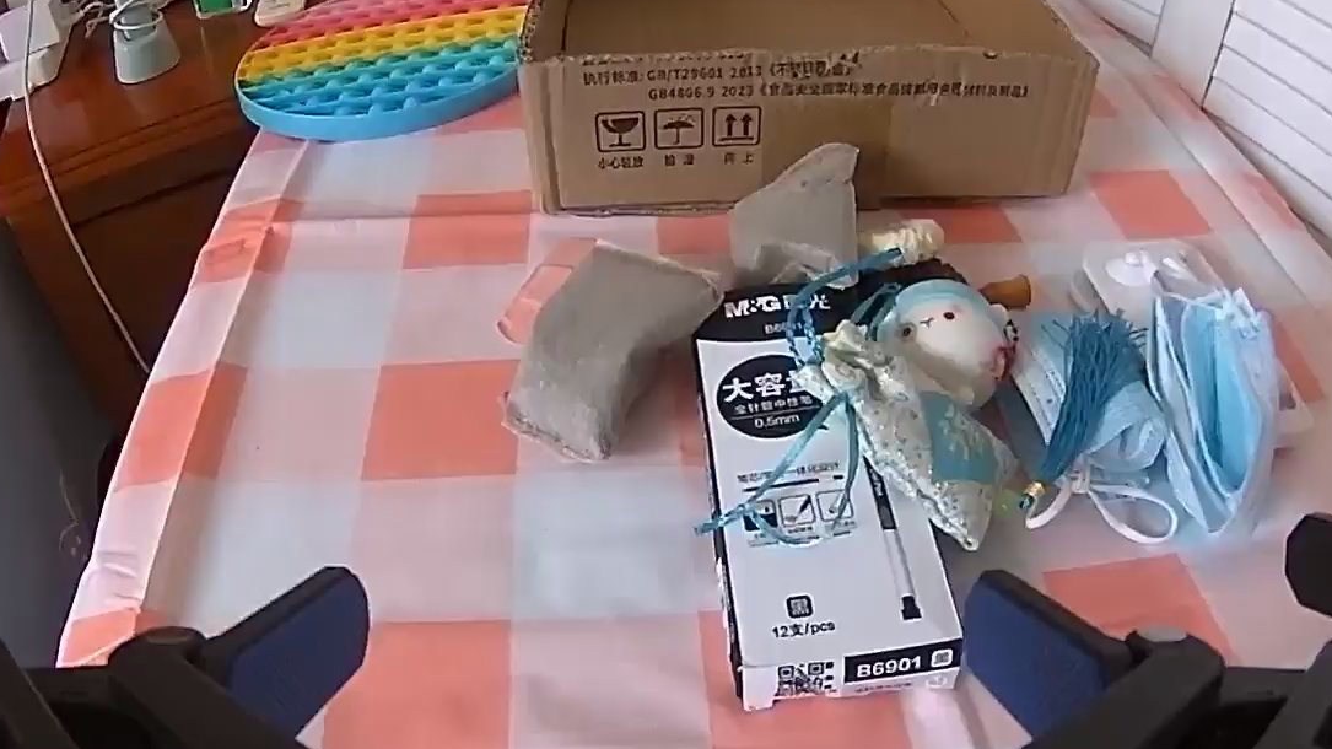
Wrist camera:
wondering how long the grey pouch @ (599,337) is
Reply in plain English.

The real-world length of the grey pouch @ (599,337) comes to approximately 8.2 cm.

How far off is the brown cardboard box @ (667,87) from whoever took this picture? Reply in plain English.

Along the camera's viewing axis, the brown cardboard box @ (667,87) is 36.2 cm out.

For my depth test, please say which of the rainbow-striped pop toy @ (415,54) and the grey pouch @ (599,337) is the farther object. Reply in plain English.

Of the pair the rainbow-striped pop toy @ (415,54) and the grey pouch @ (599,337), the one farther out is the rainbow-striped pop toy.

